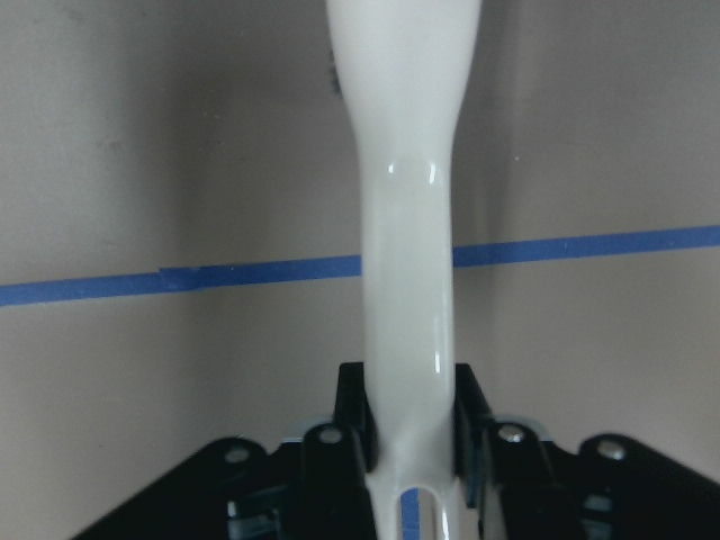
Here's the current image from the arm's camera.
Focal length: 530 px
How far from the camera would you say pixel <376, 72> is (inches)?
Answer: 5.3 inches.
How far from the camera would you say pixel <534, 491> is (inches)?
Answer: 3.6 inches.
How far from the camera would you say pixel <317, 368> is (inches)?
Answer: 9.7 inches.
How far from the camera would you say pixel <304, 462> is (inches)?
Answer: 3.9 inches.
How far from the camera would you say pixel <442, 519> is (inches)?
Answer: 5.5 inches.
